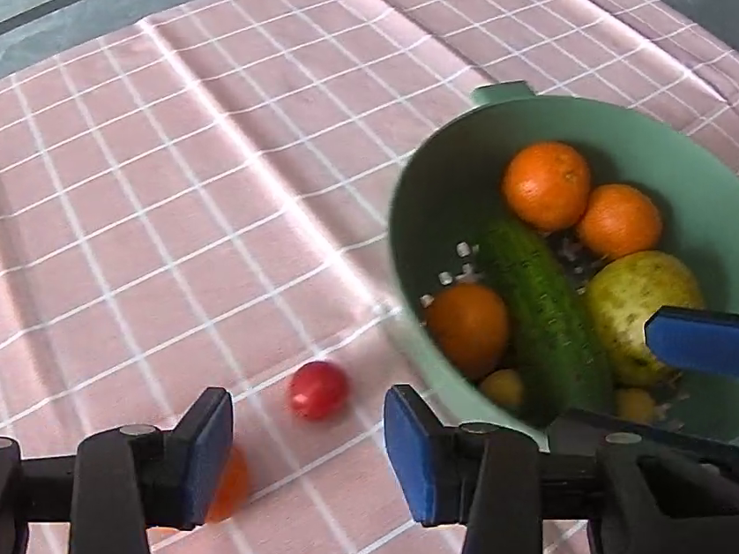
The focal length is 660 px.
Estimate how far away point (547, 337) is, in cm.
25.9
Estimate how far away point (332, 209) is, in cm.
37.5
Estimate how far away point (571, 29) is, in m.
0.49
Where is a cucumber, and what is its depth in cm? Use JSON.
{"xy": [547, 314], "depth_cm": 26.5}
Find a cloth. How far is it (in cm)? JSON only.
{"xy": [93, 220], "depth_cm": 38.0}
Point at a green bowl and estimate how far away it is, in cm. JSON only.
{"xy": [414, 220], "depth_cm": 28.9}
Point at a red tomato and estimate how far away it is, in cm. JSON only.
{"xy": [319, 389], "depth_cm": 28.4}
